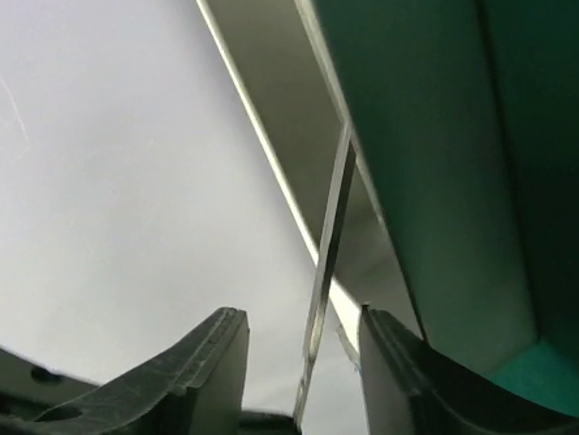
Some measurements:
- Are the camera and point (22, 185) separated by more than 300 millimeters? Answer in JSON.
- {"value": true}
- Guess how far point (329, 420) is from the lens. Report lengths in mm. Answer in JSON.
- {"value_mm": 703}
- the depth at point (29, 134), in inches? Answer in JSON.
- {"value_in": 16.0}
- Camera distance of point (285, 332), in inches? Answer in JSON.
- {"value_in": 23.9}
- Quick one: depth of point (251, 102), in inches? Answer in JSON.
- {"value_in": 6.8}
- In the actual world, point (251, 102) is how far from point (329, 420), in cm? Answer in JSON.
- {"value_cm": 62.5}
